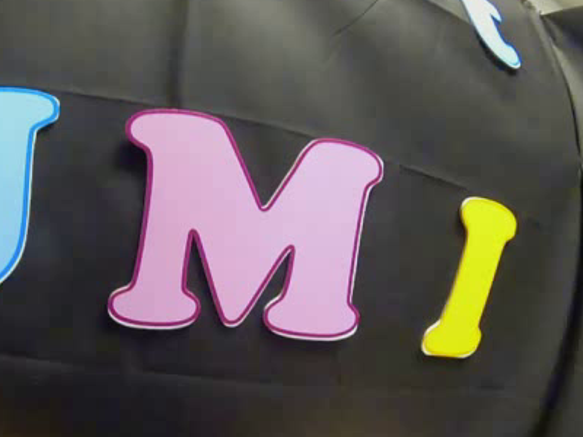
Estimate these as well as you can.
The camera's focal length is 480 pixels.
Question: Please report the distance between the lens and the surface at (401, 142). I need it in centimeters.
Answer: 73.7

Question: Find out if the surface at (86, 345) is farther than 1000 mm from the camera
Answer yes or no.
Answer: No

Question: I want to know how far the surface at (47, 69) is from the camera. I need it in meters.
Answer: 0.513

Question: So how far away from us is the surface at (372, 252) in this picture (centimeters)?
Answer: 71.2

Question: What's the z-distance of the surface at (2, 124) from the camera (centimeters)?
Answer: 48.5

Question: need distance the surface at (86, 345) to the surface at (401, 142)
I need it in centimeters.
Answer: 59.0

